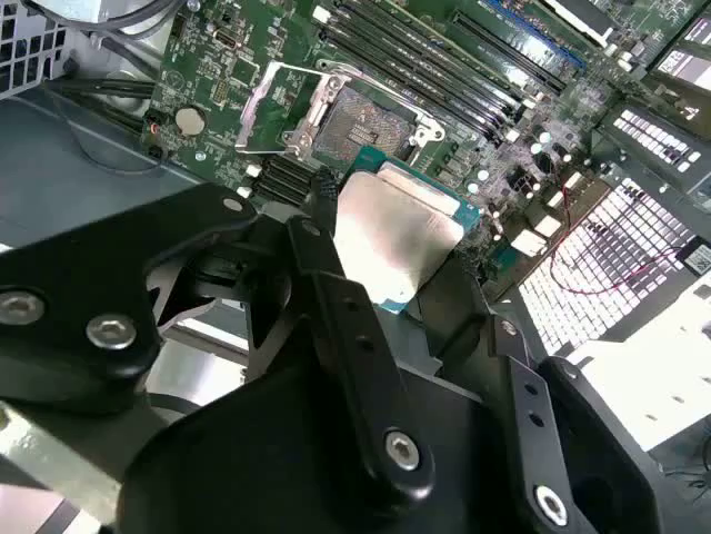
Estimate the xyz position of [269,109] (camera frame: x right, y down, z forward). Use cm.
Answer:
(-6.0, -11.0, 31.1)

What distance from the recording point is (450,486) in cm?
6.8

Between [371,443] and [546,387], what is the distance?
0.172ft

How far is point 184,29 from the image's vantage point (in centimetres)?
28.3

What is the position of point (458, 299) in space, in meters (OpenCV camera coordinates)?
(0.032, 0.011, 0.137)

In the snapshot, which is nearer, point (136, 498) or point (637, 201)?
point (136, 498)

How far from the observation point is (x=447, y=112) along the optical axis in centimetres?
30.9

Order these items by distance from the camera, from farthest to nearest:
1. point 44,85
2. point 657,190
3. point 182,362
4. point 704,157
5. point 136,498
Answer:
point 182,362
point 44,85
point 657,190
point 704,157
point 136,498

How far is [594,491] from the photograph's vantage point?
3.56 inches

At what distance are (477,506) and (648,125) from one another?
0.938 ft

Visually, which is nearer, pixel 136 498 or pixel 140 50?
pixel 136 498

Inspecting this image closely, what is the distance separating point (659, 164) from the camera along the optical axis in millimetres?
247

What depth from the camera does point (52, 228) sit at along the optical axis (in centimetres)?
22.9

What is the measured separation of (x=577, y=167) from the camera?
0.326 metres

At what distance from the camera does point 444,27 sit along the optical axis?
0.278 m

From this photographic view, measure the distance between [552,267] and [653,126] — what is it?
0.364 feet

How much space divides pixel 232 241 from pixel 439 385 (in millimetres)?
55

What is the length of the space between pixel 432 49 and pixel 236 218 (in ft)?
0.774

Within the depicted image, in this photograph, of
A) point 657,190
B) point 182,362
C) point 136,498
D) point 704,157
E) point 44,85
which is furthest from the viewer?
point 182,362

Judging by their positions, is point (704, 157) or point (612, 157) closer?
point (704, 157)

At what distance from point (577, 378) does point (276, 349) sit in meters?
0.077

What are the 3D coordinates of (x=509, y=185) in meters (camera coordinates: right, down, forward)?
(0.120, -0.062, 0.340)

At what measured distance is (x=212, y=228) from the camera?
0.309ft
